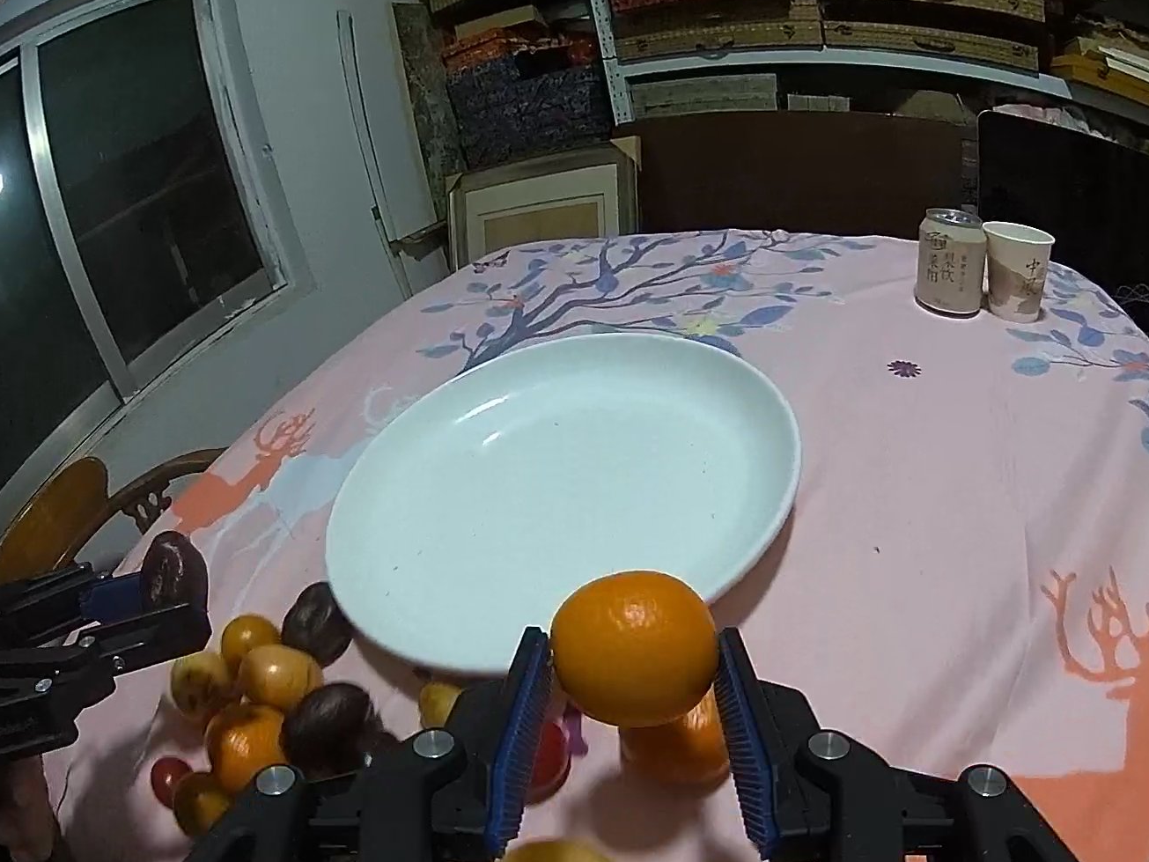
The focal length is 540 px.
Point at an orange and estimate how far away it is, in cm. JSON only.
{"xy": [632, 638], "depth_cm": 10.5}
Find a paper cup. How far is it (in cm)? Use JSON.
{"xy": [1019, 253], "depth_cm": 34.7}
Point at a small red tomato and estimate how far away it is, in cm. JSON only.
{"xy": [554, 758], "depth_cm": 17.4}
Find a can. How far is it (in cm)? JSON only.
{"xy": [950, 233], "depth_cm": 36.5}
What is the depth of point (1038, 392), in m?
0.30
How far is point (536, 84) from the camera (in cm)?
124.8
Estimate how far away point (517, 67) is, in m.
1.23
